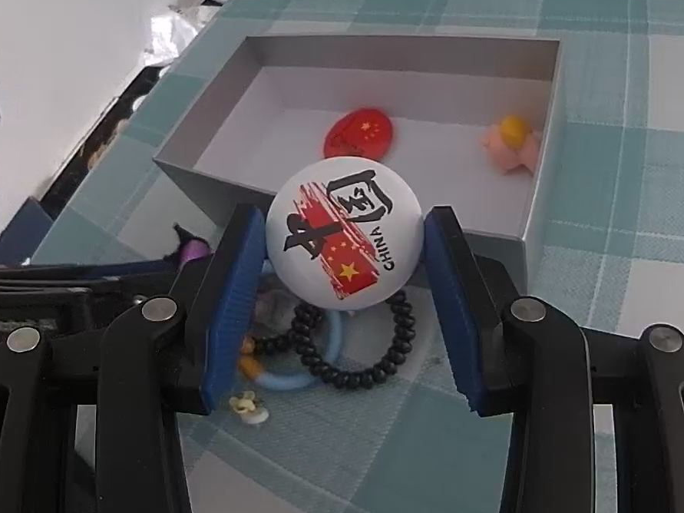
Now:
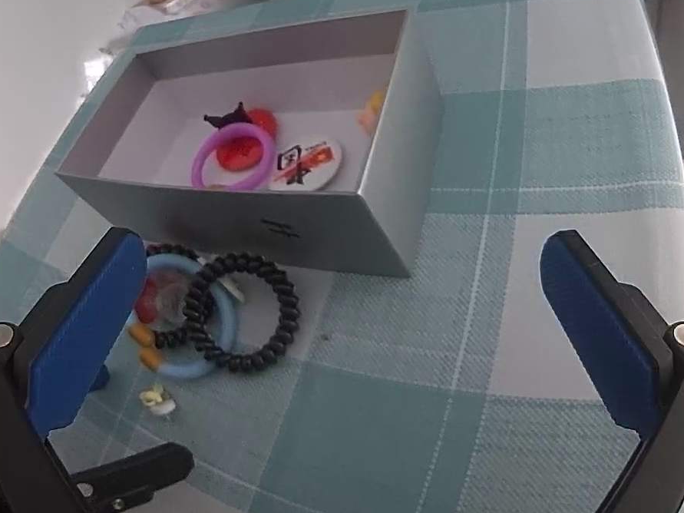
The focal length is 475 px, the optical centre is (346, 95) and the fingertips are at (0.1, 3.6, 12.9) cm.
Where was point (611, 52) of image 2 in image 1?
out of view
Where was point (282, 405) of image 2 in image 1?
[385, 424]
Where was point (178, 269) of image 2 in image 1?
[276, 275]
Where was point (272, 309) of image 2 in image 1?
[387, 328]
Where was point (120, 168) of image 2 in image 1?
[218, 159]
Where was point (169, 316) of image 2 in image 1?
[267, 322]
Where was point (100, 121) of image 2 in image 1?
[205, 104]
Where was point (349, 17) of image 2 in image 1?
[497, 36]
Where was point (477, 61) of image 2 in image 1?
[596, 90]
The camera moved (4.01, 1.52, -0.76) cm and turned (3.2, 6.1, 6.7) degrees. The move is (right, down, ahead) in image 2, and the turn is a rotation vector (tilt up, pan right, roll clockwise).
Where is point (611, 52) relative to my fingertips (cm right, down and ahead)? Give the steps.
Match in image 1: out of view, so can't triangulate
Depth by eye ≈ 21.7 cm
Right of the camera ≈ 13.7 cm
Down from the camera ≈ -2.2 cm
From the fingertips = (right, down, depth) − fingertips = (13.7, -2.2, 21.7) − (0.1, 3.6, 12.9) = (13.6, -5.8, 8.8) cm
Would the fingertips close on that exact spot? no
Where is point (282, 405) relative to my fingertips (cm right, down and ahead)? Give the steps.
Match in image 1: (385, 424)
Lens distortion: too large to triangulate
Depth by eye ≈ 15.7 cm
Right of the camera ≈ -2.5 cm
Down from the camera ≈ 12.2 cm
From the fingertips = (right, down, depth) − fingertips = (-2.5, 12.2, 15.7) − (0.1, 3.6, 12.9) = (-2.6, 8.6, 2.8) cm
Would the fingertips close on that exact spot? no
